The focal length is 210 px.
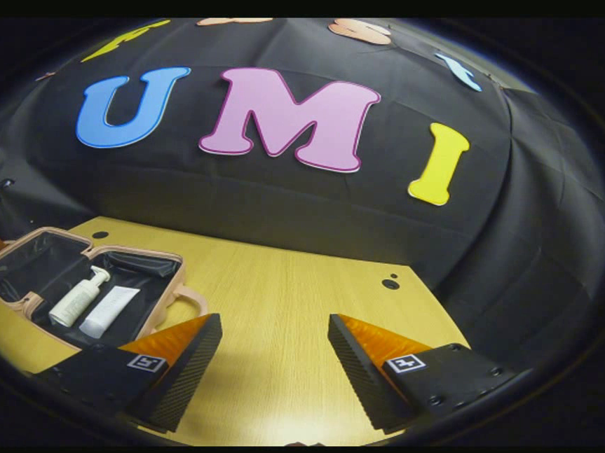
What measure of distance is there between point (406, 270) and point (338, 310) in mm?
399

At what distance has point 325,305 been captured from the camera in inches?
15.82

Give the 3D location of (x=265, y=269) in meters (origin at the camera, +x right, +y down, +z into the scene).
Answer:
(-0.086, 0.114, 0.482)

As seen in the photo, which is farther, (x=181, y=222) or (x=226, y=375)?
(x=181, y=222)

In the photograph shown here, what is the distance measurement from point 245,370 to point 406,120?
67.0 centimetres

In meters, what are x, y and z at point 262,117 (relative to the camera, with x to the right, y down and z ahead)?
(-0.074, -0.272, 0.392)

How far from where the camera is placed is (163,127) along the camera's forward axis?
362 millimetres

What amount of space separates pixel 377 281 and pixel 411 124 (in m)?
0.496

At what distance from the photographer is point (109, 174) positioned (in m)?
0.403

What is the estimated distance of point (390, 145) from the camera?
457 millimetres

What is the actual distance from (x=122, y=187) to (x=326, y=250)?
660mm

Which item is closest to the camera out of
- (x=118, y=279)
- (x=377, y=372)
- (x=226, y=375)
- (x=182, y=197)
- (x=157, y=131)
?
(x=377, y=372)

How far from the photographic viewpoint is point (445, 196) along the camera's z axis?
531mm

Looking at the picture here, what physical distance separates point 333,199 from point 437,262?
1.755ft

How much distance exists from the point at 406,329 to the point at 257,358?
328 mm

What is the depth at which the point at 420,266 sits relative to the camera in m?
0.692

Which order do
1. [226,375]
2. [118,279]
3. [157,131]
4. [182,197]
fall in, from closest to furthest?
[226,375], [118,279], [157,131], [182,197]

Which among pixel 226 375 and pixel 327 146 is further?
pixel 327 146

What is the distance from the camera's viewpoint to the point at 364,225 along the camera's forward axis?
22.80 inches

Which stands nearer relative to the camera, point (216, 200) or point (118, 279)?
point (118, 279)

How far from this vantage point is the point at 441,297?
0.737m

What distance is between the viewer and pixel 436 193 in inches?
20.89

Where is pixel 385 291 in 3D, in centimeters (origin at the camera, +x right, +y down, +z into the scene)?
(22.7, 18.6, 50.5)
